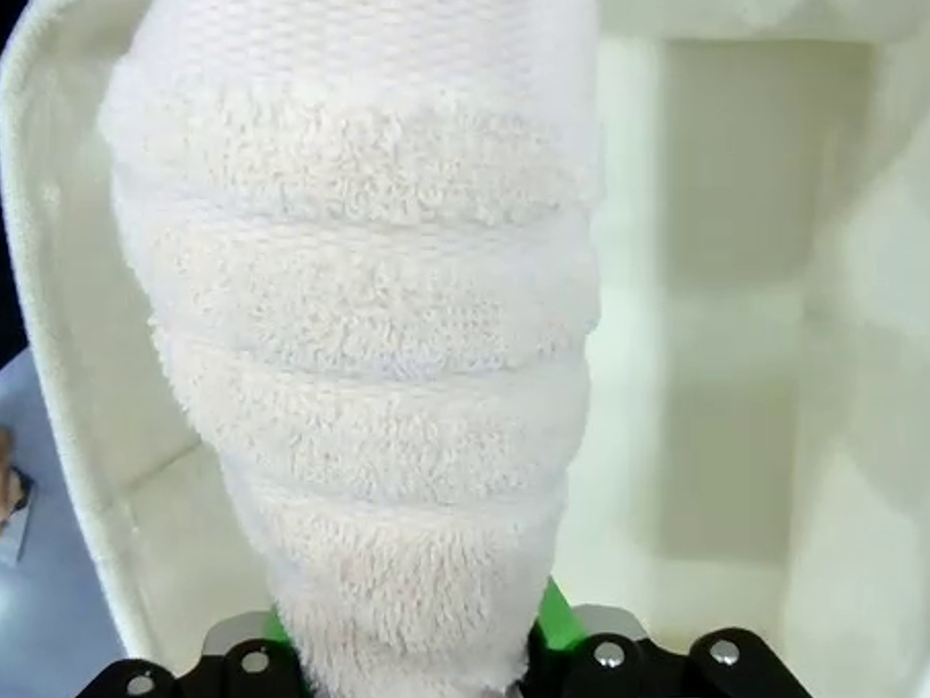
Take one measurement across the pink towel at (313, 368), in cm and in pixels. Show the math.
Actual size ≈ 5.9 cm
Opposite edges: (162, 366), (587, 373)
Apparent size = √((587 - 162)² + (373 - 366)²) = 425 px
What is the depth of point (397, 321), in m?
0.086
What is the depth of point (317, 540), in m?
0.099
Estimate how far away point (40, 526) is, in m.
1.612
